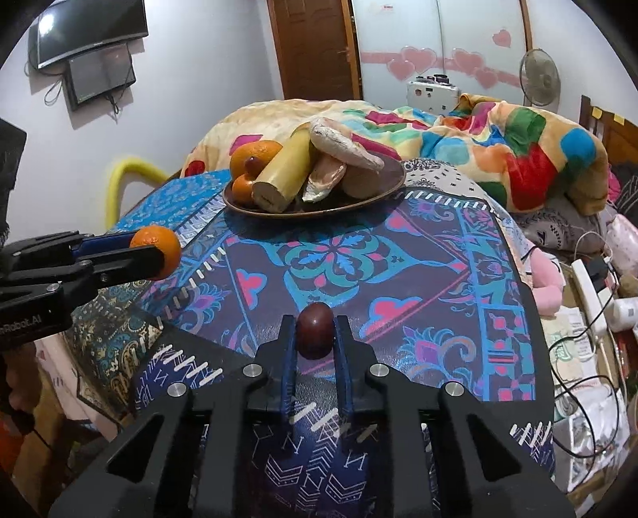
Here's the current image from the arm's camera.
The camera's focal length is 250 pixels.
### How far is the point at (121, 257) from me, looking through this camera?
about 0.103 meters

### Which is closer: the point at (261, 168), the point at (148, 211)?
the point at (261, 168)

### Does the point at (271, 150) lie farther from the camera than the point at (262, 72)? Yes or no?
no

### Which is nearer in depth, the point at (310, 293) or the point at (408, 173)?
the point at (310, 293)

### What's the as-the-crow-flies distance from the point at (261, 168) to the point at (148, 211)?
about 0.232 meters

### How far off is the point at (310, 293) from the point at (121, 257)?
about 0.113 meters

